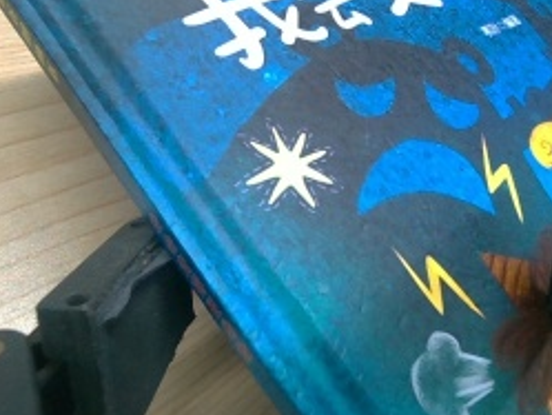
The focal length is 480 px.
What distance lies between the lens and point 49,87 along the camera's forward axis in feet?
0.523

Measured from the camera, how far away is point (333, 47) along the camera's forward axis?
0.325 ft

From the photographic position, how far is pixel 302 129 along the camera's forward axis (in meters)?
0.086

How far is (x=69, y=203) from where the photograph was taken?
14.4 centimetres

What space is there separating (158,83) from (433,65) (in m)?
0.064

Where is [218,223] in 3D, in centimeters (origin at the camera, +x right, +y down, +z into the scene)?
(-0.8, 0.2, 7.2)

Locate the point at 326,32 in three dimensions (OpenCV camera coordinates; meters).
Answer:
(0.011, -0.037, 0.101)

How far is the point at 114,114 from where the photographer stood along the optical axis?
77 millimetres

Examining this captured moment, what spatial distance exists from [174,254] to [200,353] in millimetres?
70

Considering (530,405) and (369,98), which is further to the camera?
(369,98)

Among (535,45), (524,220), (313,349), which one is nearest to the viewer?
(313,349)

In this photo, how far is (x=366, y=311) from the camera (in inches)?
2.84

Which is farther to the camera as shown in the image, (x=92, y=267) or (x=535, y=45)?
(x=535, y=45)

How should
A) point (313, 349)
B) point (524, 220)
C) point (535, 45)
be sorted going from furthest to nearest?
point (535, 45)
point (524, 220)
point (313, 349)

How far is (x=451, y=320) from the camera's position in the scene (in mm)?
77

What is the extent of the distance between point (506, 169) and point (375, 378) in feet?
0.189

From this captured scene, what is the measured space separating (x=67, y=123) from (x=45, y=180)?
0.070 ft

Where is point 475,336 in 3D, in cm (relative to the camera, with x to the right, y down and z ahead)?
(3.3, 2.1, 7.7)

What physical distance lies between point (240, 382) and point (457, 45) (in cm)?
10.8

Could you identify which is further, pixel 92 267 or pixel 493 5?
pixel 493 5

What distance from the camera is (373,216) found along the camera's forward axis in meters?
0.081

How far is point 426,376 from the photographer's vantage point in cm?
7.0
